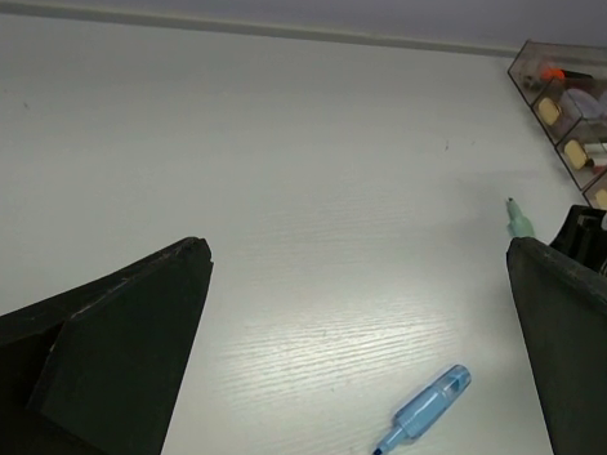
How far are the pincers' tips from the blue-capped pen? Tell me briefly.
It measures 32.7 cm.
